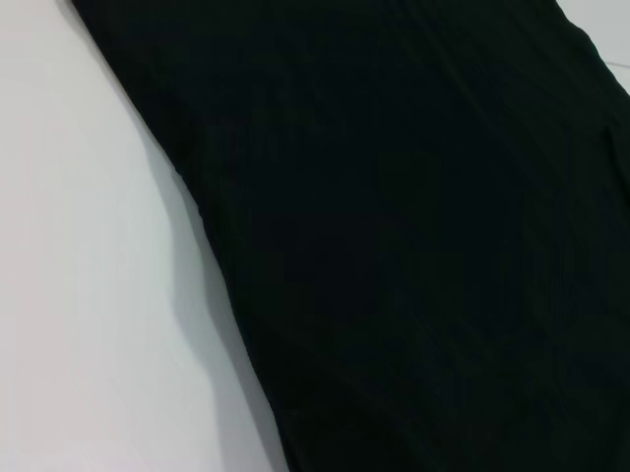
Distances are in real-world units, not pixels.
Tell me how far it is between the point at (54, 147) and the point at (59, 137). 0.007 m
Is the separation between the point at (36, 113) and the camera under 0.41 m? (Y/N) Y
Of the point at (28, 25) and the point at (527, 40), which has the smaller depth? the point at (28, 25)
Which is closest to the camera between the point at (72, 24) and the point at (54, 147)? the point at (54, 147)
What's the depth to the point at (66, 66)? 0.306 m
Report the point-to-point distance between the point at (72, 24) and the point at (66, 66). 0.039 m
